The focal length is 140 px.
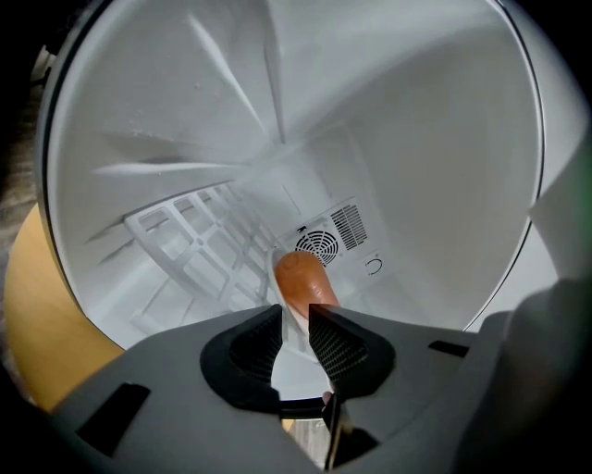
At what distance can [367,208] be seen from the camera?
234mm

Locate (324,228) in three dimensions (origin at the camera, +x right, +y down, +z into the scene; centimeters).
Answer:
(4.8, -1.4, 24.6)

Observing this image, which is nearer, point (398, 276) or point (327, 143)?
point (327, 143)

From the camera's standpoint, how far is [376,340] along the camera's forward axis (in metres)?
0.05

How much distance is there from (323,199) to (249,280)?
222mm

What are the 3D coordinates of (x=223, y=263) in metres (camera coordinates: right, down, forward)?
(-0.055, 0.020, 0.096)

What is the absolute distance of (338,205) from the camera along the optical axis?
229 mm

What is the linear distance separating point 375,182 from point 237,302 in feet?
1.25

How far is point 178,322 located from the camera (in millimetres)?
177

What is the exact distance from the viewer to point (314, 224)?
0.797 feet

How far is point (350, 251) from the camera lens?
0.896 feet

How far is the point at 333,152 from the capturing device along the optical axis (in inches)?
7.48

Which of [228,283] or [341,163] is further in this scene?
[341,163]

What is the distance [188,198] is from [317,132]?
0.18 meters

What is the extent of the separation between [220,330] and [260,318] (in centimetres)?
2.6

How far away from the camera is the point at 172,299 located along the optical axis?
0.618 feet

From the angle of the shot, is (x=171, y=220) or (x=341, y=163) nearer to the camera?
(x=171, y=220)
